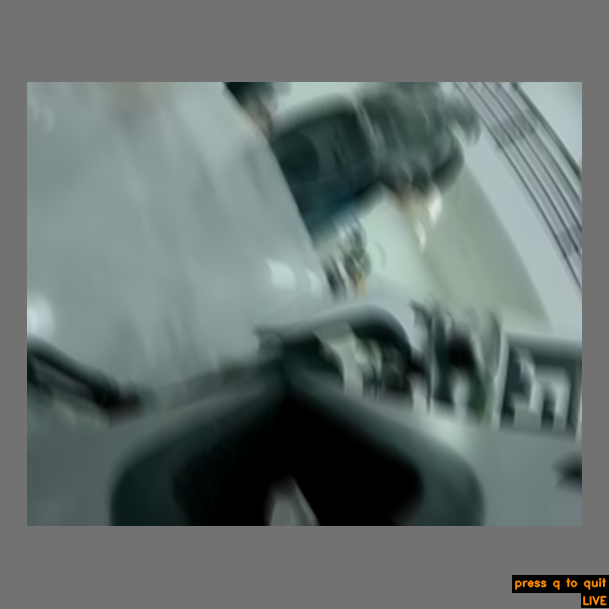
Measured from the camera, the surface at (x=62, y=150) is 11.8 cm away.
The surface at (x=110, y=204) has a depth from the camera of 14.8 cm.
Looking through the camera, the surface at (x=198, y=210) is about 24.7 cm away.
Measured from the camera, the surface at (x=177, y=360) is 16.7 cm away.
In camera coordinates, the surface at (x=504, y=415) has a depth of 16.3 cm.
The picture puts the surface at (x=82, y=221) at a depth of 12.6 cm.
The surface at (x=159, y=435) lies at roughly 7.5 cm from the camera.
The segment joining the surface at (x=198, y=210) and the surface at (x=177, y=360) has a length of 14.0 cm.
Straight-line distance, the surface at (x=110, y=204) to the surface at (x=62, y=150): 4.1 cm.
